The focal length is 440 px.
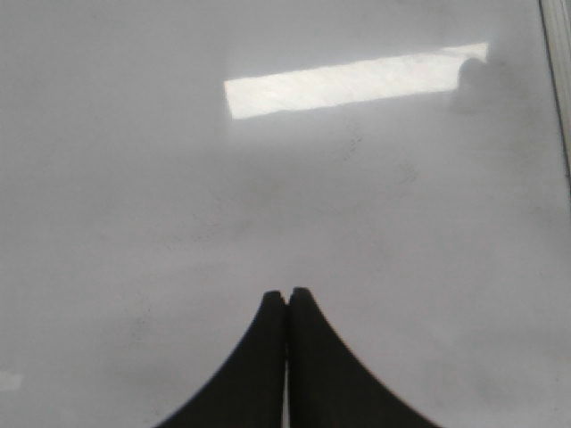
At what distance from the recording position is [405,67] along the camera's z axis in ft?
0.603

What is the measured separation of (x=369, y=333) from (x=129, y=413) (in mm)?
105

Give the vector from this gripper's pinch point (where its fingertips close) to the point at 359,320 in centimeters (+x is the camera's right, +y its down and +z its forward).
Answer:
(2.8, 1.5, 5.8)

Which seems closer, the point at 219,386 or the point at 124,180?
the point at 219,386

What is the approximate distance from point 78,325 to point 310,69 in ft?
0.492

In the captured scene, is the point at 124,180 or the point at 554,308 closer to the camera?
the point at 554,308

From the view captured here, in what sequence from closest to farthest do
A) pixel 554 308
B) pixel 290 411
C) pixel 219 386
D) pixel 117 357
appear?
pixel 219 386, pixel 290 411, pixel 554 308, pixel 117 357

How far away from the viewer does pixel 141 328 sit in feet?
0.613

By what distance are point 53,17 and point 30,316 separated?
5.55 inches

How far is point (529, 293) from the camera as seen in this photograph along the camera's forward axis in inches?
6.56

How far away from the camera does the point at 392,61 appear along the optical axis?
18.5 centimetres

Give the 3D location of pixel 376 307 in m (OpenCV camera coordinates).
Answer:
(0.035, 0.041, 0.175)

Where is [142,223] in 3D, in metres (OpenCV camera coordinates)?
(-0.064, 0.008, 0.193)

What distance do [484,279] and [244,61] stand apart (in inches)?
5.31

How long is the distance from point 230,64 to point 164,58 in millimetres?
31

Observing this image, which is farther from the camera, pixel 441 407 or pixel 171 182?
pixel 171 182

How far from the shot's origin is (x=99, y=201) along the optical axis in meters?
0.197

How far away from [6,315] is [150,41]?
0.140 m

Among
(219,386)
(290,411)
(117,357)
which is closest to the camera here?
(219,386)

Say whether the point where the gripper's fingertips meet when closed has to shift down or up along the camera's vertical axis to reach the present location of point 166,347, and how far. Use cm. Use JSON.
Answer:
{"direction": "down", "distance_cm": 2.8}

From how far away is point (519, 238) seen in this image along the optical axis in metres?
0.170

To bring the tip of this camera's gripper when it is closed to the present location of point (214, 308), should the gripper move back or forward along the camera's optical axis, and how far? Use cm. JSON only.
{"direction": "forward", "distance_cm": 6.7}

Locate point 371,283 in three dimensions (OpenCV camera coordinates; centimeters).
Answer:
(3.3, 3.2, 17.6)

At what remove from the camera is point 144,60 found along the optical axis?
0.201 m

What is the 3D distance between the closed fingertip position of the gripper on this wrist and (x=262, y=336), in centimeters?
3.0

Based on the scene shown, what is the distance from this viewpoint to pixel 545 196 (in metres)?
0.170

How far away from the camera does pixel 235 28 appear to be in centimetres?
19.8
